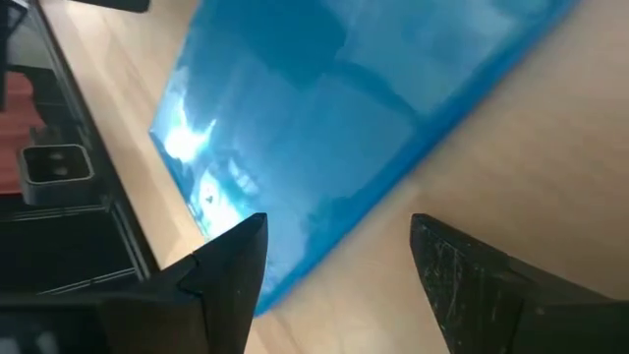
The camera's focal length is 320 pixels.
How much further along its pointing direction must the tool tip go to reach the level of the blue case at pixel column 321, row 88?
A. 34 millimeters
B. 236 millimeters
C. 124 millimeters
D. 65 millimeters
A
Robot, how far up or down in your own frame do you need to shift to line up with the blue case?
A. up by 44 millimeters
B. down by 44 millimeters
A
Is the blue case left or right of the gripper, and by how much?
left by 7 millimeters
